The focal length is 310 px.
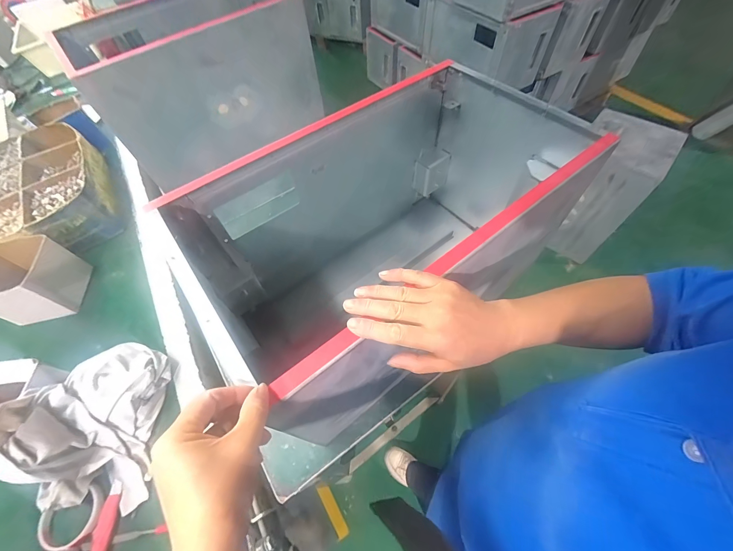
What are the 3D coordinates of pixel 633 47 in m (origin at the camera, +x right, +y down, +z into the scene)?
(1.460, -1.245, 1.687)

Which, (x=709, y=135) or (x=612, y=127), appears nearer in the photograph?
(x=612, y=127)

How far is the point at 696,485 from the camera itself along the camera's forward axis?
0.532ft

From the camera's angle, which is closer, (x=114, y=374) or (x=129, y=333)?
(x=114, y=374)

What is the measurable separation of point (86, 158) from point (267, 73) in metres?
0.51

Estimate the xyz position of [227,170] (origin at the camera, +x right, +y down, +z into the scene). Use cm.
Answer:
(-18.3, -13.8, 40.5)

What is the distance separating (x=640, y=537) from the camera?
0.16m

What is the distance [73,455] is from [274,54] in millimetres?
939

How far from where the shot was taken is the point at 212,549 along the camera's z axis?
161 millimetres

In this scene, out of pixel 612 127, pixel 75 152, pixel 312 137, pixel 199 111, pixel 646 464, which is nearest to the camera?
pixel 646 464

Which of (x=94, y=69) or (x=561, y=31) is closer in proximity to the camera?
(x=94, y=69)

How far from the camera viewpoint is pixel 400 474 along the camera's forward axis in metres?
1.04

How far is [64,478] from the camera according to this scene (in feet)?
1.50

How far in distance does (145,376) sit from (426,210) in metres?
0.67

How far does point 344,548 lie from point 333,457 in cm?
75.9

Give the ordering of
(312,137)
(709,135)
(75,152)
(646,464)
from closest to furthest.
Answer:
(646,464), (312,137), (75,152), (709,135)

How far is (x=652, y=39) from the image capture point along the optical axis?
1.76 m

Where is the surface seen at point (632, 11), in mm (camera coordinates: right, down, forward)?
(1264, -1250, 1463)

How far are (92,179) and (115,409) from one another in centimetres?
57.0

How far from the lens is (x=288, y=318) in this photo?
0.64 meters

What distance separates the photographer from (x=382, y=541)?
1019 millimetres

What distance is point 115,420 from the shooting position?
19.69 inches

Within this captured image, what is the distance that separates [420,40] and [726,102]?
5.471 feet
